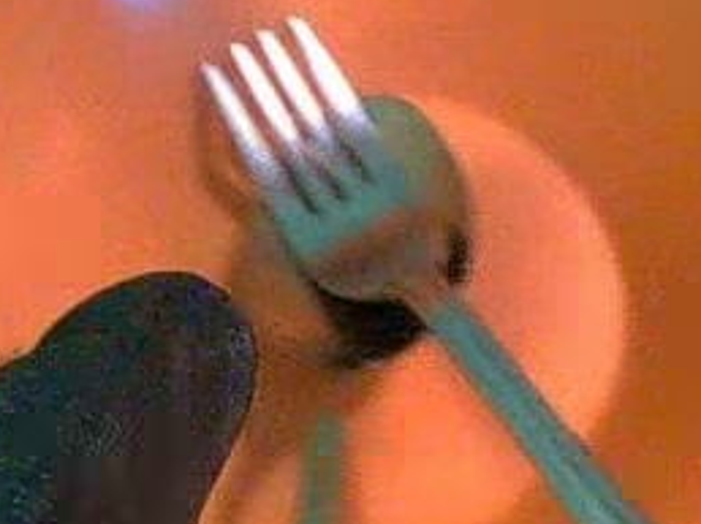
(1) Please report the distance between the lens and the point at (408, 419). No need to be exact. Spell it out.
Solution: Twenty-two centimetres
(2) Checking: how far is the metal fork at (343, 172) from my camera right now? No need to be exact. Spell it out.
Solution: Twenty-three centimetres
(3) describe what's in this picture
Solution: A metal fork lies across what looks like a spoon, with a pale orange round shape behind them on an orange surface and a dark rounded gripper finger at the lower left.
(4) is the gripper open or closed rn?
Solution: Can't tell for sure, since only one dark finger is clearly in view.
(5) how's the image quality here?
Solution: It's blurry and grainy, with a strong orange cast.
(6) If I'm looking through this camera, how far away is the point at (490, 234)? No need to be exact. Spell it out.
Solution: Twenty-three centimetres
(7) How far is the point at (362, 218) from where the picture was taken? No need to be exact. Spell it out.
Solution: Twenty-two centimetres
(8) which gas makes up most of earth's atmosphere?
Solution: Nitrogen makes up most of it, at about 78 percent.
